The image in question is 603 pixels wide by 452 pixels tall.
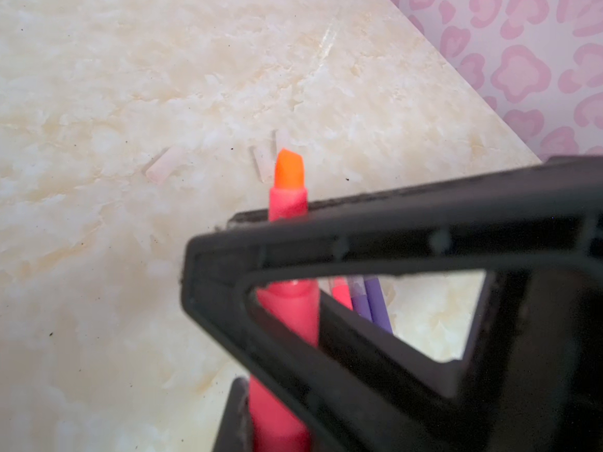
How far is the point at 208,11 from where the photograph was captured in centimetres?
43.4

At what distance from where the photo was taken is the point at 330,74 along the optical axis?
473mm

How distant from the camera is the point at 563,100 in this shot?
1.918 ft

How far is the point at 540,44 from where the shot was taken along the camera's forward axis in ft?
1.90

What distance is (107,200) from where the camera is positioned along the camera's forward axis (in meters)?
0.27

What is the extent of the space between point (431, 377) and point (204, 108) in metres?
0.34

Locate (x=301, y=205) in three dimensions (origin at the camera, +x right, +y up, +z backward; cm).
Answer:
(0.0, 0.4, -7.0)

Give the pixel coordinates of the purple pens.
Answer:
[372, 305]

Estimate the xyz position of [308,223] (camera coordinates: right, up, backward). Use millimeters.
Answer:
(1, 1, -59)

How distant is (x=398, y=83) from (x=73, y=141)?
44.4 cm

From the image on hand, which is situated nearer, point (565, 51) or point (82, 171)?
point (82, 171)

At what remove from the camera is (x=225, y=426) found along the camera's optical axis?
0.07 meters

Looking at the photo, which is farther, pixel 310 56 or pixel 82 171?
pixel 310 56

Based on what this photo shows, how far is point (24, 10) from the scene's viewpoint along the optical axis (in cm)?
32.0

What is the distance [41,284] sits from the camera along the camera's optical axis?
0.746 ft

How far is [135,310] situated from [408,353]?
0.21m

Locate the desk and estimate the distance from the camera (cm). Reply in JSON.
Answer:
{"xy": [9, 105], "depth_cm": 27.2}

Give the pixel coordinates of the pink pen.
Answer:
[286,315]

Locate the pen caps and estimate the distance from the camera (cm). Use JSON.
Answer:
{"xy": [165, 165], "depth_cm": 30.2}

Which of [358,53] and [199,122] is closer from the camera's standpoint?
[199,122]

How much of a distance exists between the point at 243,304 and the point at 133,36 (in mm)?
402
